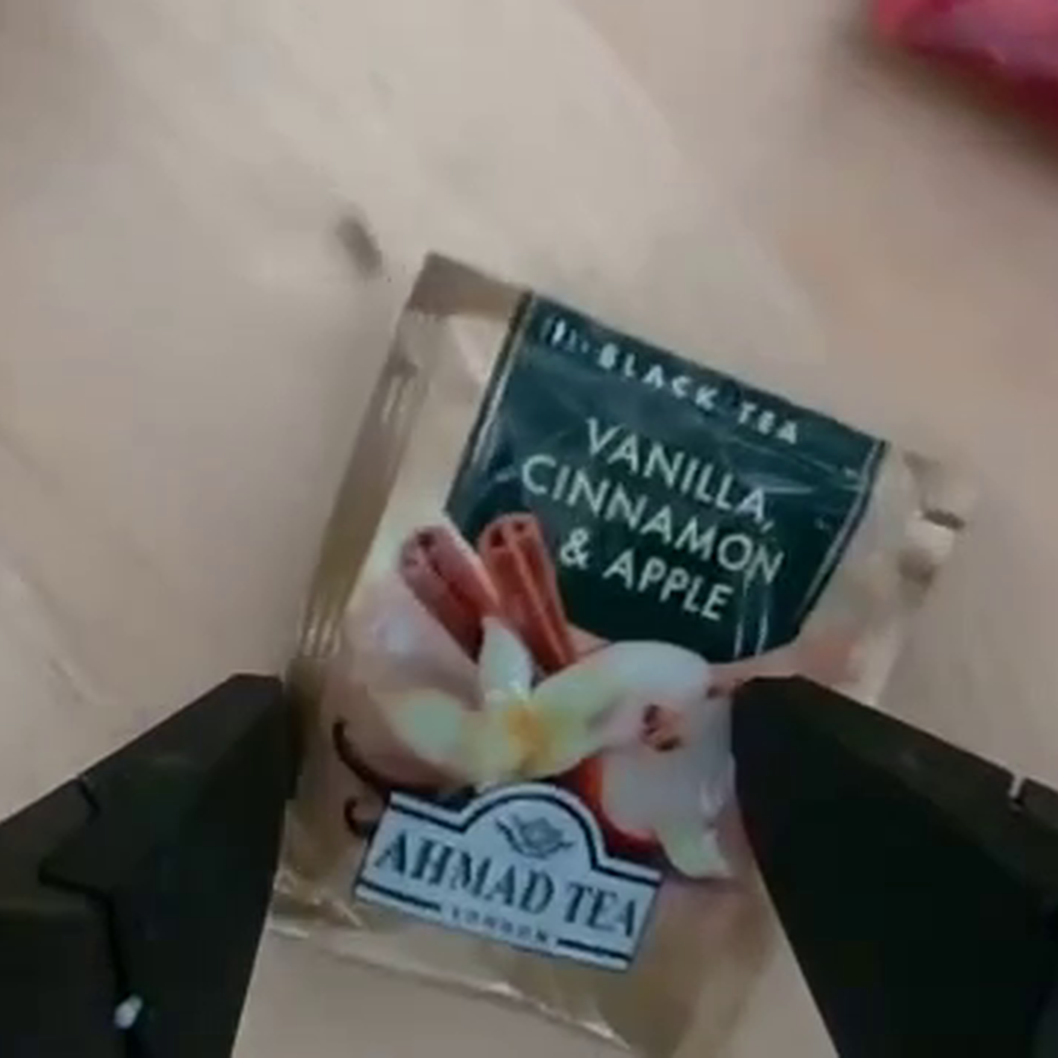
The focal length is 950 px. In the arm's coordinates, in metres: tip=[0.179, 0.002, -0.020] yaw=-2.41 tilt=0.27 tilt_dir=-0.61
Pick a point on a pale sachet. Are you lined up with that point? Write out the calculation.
Pale sachet: at (606, 662)
Going straight down, the gripper lands at: (515, 698)
Offset right in the image ≈ 0.009 m
Offset up in the image ≈ 0.007 m
Image right, in the arm's axes = (cos(yaw), sin(yaw)) = (cos(-2.41), sin(-2.41)) = (-0.744, -0.668)
Image up, in the arm's axes = (-sin(yaw), cos(yaw)) = (0.668, -0.744)
Move = offset right × image right + offset up × image up = 0.009 × (-0.744, -0.668) + 0.007 × (0.668, -0.744) = (-0.002, -0.011) m
Target = tip + move = (0.179, 0.002) + (-0.002, -0.011) = (0.177, -0.009) m
Length of the move = √((-0.002)² + (-0.011)²) = 0.011 m
Lined up (within 0.02 m)? 0.011 < 0.02, so yes
